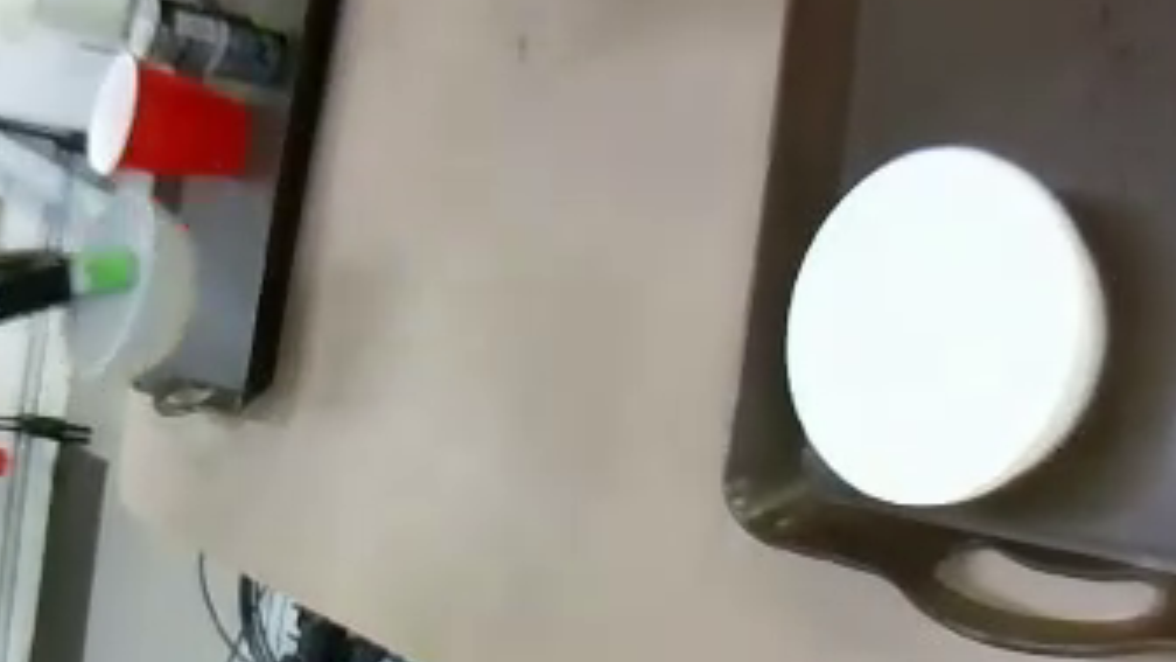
<question>Swinging the camera right or left: which one points it more away from the red cup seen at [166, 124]?</question>
<answer>Right</answer>
<question>If the left and right halves of the photo were swapped, would the red cup end up in the left half?</question>
<answer>No</answer>
